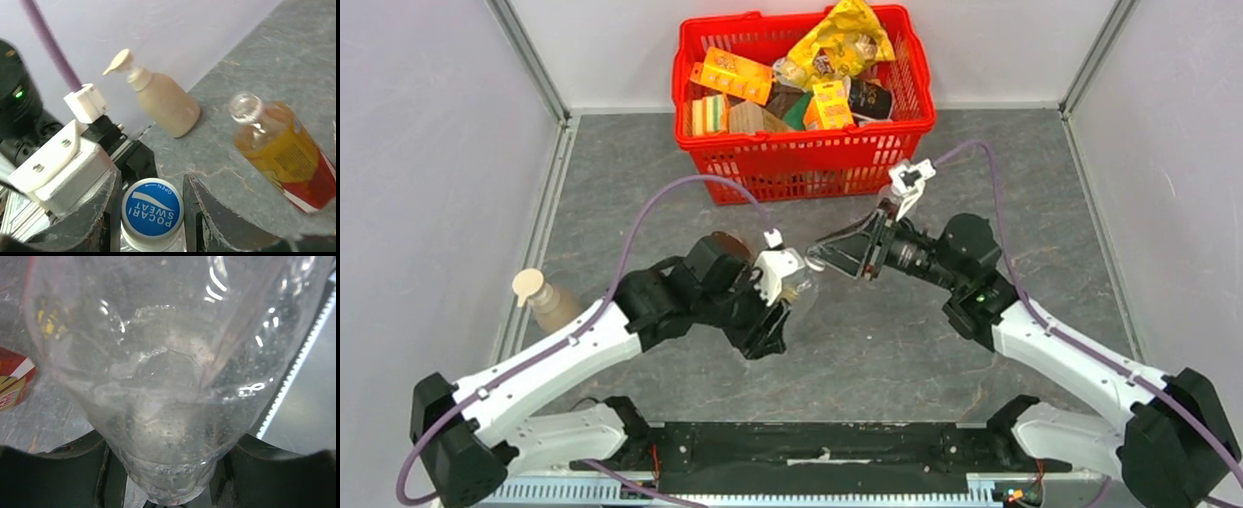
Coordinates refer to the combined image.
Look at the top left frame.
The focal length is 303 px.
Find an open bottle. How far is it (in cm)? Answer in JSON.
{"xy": [283, 151], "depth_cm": 30.1}
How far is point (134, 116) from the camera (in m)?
0.81
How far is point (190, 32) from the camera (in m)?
0.73
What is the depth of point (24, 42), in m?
0.66
